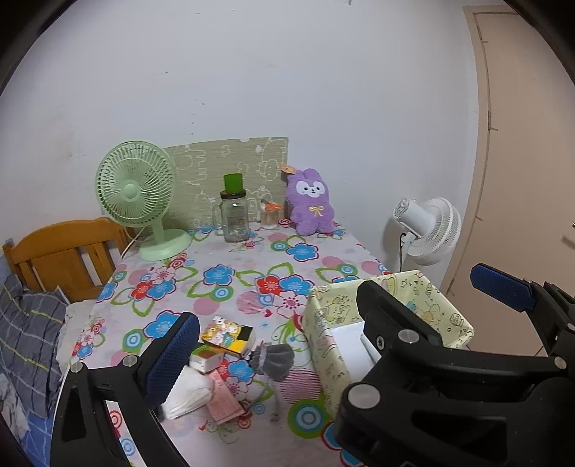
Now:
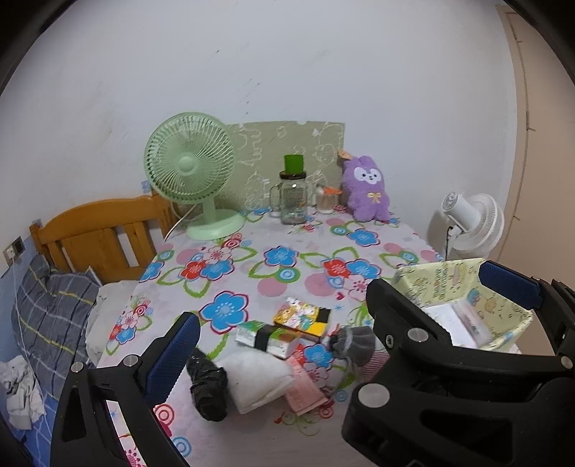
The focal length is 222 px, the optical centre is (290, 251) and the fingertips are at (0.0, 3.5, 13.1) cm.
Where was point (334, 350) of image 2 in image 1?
[252, 366]
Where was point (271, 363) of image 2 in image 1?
[193, 377]
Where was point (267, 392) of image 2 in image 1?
[187, 402]
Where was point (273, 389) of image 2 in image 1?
[190, 400]
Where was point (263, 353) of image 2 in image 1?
[187, 367]
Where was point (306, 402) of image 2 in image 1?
[225, 413]
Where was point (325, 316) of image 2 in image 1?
[246, 334]
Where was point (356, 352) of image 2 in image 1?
[271, 369]
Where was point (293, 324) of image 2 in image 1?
[217, 341]
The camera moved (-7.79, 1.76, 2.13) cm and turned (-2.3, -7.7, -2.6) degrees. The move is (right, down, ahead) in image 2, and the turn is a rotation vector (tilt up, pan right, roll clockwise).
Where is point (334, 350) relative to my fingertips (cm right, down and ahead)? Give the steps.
In image 1: (252, 366)
Lens distortion: too large to triangulate
Depth: about 26.2 cm
Right of the camera: about 5.7 cm
Down from the camera: about 12.7 cm
From the fingertips = (right, down, depth) - fingertips = (5.7, 12.7, 26.2) - (0.0, 3.5, 13.1) = (5.7, 9.2, 13.1) cm
Between the fingers? no
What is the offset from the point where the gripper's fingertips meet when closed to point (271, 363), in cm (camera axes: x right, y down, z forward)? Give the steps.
In image 1: (193, 377)
Lens distortion: too large to triangulate
Depth: about 22.7 cm
Right of the camera: about -2.1 cm
Down from the camera: about 12.6 cm
From the fingertips = (right, down, depth) - fingertips = (-2.1, 12.6, 22.7) - (0.0, 3.5, 13.1) = (-2.1, 9.1, 9.6) cm
Between the fingers? no
